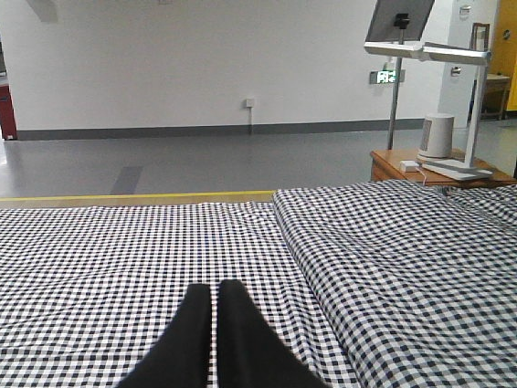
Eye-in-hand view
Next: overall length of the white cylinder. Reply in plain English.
In real life, the white cylinder is about 0.17 m long.
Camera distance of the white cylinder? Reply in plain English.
The white cylinder appears at a camera distance of 1.83 m.
